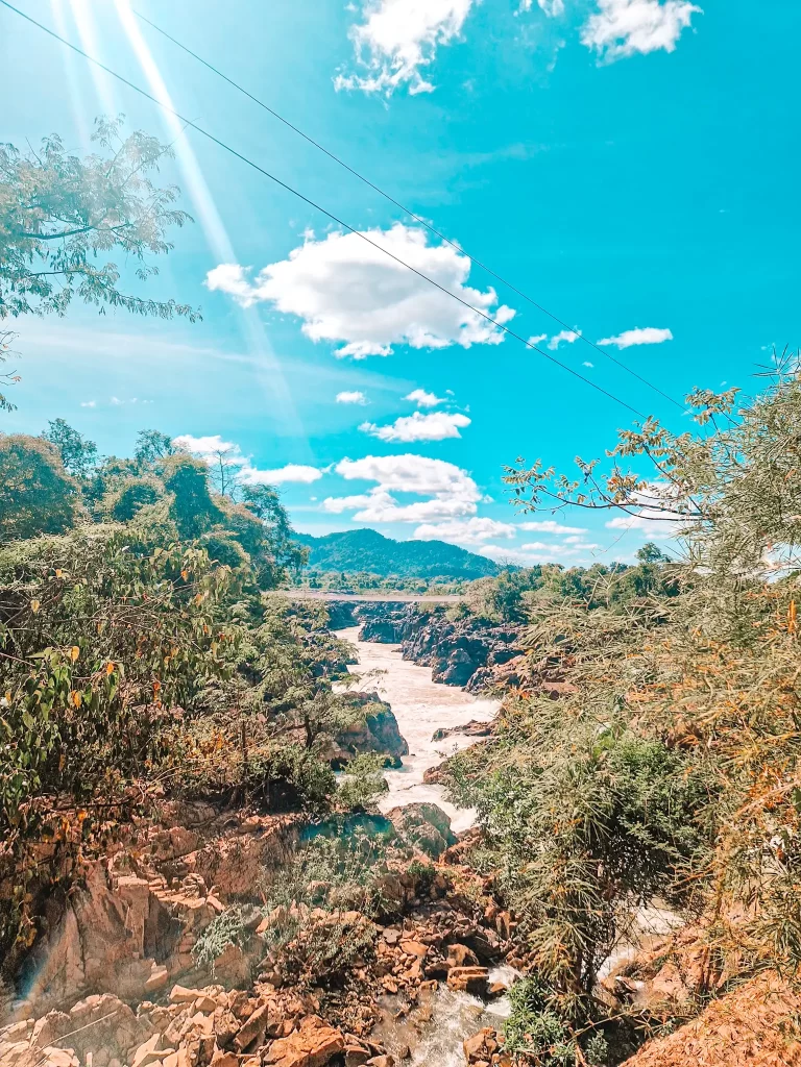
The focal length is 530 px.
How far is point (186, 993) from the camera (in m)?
5.309
